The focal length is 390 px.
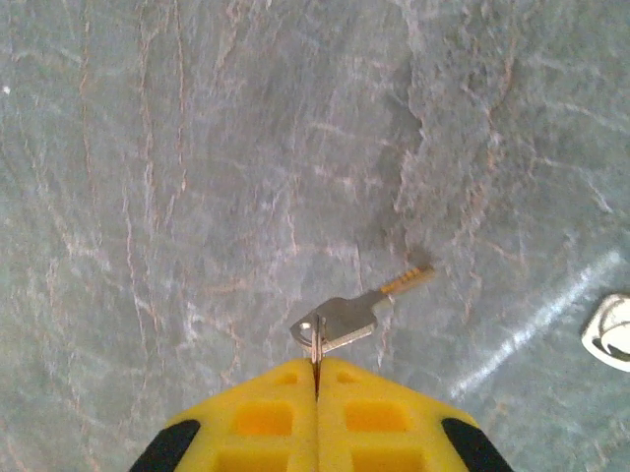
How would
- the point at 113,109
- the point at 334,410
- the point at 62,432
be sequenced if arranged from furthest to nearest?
the point at 62,432 > the point at 113,109 > the point at 334,410

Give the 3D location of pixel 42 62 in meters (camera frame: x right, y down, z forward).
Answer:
(-0.110, -0.068, 0.151)

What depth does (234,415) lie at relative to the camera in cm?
6.7

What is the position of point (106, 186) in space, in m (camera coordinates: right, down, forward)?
(-0.093, -0.020, 0.167)

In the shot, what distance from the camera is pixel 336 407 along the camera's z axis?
0.07m

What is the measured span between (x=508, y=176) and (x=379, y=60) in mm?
51

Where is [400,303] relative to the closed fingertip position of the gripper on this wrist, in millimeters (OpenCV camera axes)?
(30, -9, 49)

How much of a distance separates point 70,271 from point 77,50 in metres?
0.11

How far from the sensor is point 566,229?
113 millimetres

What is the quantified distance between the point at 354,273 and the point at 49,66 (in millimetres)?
145

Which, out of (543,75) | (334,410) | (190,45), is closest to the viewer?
(334,410)

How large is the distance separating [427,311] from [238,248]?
77 millimetres

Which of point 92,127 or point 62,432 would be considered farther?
point 62,432

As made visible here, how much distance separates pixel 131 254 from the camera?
0.590 ft

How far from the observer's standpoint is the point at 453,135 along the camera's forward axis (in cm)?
11.2

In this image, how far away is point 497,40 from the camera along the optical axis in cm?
10.0

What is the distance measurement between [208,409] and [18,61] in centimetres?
16.9

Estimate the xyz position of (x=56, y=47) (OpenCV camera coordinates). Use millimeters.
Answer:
(-101, -71, 146)

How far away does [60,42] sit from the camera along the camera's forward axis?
0.14 metres

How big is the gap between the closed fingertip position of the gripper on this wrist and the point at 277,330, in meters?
0.08

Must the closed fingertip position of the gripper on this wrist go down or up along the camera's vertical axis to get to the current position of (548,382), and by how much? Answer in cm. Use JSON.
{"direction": "down", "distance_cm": 1.8}

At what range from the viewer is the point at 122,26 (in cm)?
13.3

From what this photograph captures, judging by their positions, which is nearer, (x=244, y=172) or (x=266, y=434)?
(x=266, y=434)

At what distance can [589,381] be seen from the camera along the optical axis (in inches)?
5.11

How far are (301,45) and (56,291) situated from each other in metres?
0.19

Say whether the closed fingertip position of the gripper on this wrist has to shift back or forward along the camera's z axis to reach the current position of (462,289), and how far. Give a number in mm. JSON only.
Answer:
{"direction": "forward", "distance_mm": 38}

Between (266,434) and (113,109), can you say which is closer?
(266,434)
